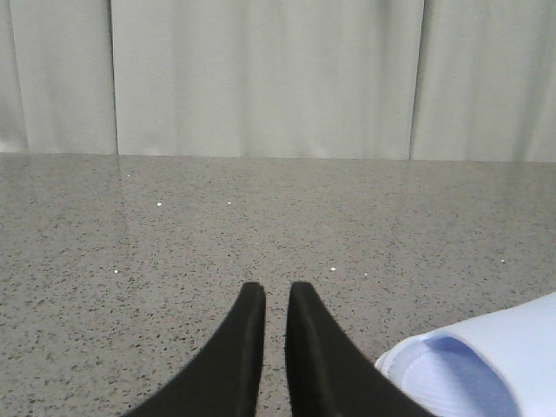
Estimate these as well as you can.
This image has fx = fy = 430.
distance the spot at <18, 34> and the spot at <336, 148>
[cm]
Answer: Roughly 44.5 centimeters in a straight line.
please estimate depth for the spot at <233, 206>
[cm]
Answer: Around 45.4 centimeters.
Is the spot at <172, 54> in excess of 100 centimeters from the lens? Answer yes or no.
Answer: no
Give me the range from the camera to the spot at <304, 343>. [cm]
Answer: Looks like 8.3 centimeters.
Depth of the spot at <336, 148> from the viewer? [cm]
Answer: I'd say 64.0 centimeters.
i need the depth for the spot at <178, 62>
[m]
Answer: Looks like 0.576 meters.
